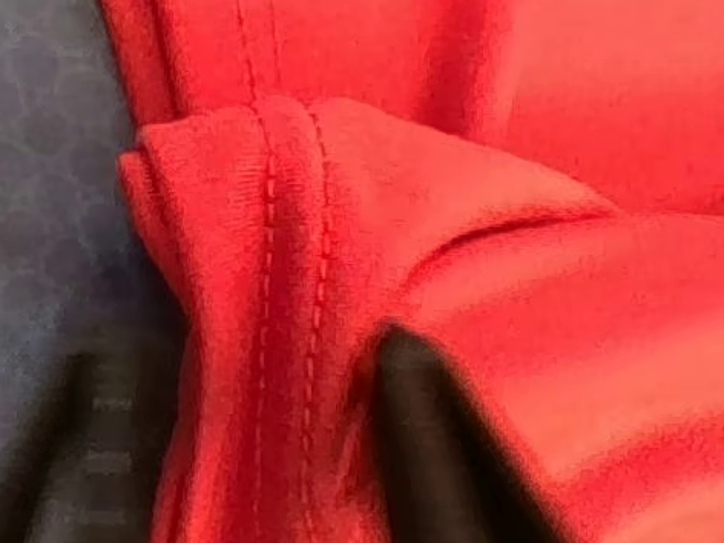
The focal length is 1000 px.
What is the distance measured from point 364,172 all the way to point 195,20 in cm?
3.3

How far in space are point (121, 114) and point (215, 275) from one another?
0.033 meters

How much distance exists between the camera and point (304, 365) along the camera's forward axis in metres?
0.125

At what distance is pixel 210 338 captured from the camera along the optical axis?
0.122m

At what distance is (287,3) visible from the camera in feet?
0.502

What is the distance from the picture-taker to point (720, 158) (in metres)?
0.206

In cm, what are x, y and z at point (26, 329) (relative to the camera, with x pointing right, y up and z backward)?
(-4.7, -0.8, -13.4)

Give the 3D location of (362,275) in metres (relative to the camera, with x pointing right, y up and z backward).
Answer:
(-0.001, -0.001, -0.130)

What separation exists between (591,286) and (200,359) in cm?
7.1

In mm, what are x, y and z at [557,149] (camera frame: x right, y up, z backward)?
(32, 20, -182)

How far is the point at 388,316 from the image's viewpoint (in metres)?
0.134

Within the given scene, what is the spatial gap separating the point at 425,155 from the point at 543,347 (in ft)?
0.118

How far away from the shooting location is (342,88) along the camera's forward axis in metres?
0.159

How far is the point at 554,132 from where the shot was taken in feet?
0.594

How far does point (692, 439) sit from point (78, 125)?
0.118 meters

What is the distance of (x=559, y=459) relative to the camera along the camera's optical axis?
0.547 feet

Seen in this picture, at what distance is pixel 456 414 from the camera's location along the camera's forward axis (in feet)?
0.374
